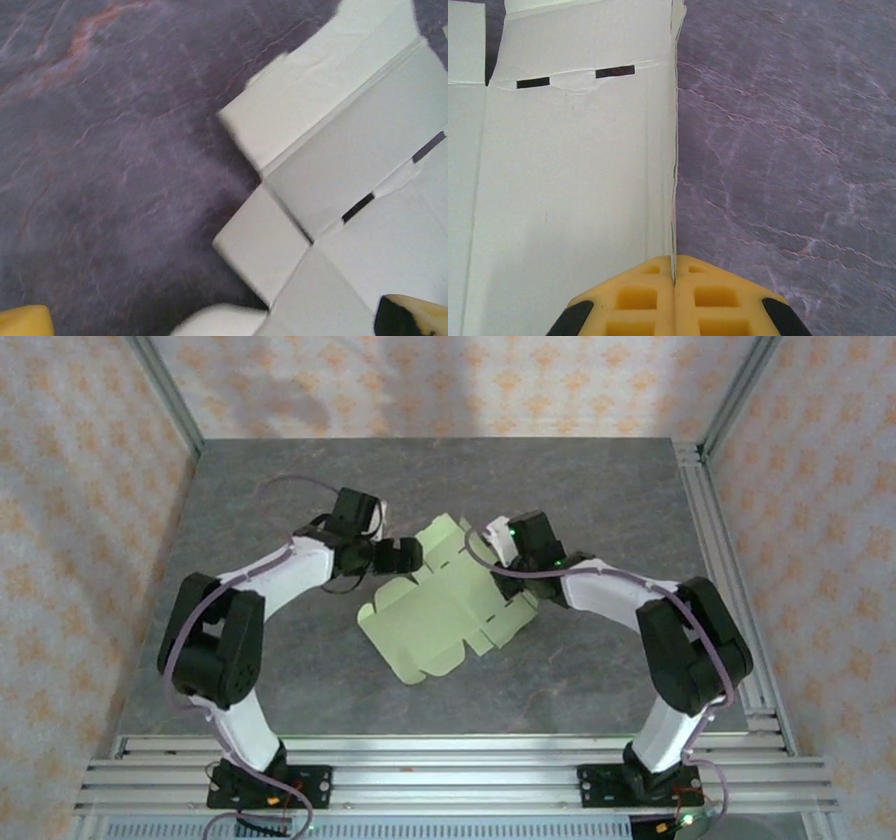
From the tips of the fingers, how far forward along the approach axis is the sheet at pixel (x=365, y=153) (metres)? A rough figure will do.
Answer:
0.08 m
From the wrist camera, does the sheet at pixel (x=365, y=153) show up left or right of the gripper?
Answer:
right
